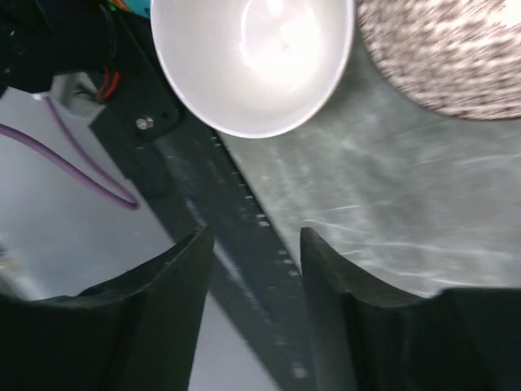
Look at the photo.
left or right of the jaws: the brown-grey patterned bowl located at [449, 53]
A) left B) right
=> B
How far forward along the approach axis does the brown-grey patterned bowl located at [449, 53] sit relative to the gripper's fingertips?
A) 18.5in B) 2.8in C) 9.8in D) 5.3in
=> B
